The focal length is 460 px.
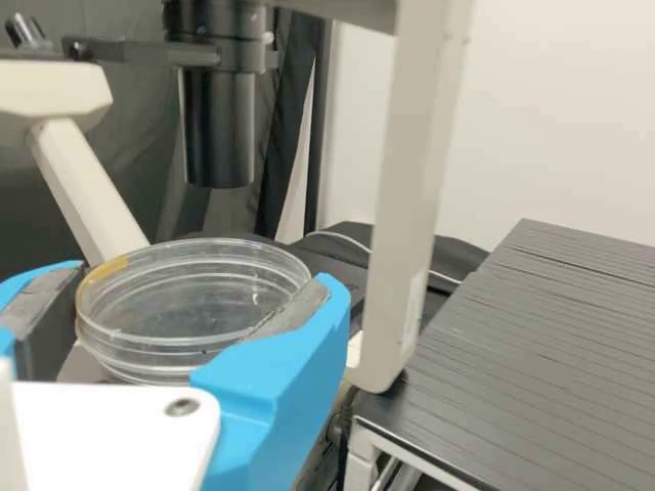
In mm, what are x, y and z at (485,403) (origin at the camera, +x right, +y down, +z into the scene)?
(96, 96, 281)

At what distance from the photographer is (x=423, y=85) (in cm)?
20.8

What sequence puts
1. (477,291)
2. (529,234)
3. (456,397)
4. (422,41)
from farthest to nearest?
(529,234) > (477,291) > (456,397) > (422,41)

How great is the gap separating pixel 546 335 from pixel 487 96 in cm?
66.1

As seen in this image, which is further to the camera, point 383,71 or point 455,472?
point 383,71

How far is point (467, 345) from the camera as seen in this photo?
339 mm

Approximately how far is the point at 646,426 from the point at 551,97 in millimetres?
721

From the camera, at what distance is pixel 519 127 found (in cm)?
88.9

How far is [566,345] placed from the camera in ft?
1.170

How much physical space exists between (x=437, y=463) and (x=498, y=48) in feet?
2.756

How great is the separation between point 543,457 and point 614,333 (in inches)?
7.31

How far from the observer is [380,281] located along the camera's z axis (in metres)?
0.250

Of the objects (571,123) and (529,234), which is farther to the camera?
(571,123)

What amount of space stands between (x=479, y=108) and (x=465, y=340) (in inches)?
27.27

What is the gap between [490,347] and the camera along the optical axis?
341 mm

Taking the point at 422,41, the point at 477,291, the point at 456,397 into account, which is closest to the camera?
the point at 422,41

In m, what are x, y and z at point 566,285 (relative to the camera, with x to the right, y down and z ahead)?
(0.239, 0.041, 0.464)

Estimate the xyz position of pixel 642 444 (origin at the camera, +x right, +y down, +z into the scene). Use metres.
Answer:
(0.179, 0.113, 0.261)

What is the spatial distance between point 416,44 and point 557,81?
765 millimetres

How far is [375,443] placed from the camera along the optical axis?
0.831 ft

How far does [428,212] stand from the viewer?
244 mm

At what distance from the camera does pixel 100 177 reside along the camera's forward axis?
347 mm

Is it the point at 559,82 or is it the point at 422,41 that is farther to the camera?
the point at 559,82
